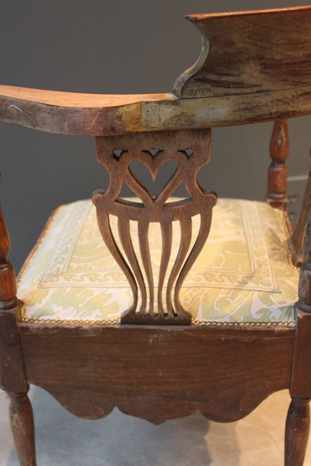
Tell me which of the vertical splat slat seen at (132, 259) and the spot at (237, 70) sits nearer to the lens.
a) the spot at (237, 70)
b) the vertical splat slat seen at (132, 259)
a

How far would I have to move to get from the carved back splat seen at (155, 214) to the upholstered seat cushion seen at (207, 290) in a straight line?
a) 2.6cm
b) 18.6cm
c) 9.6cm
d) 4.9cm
b

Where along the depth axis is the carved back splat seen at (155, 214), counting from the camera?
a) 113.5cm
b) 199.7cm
a

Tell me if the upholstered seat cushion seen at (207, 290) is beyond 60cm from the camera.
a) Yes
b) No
a

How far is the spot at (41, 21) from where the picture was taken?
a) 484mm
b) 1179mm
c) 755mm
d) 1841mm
d

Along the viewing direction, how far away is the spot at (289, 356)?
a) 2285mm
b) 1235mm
b

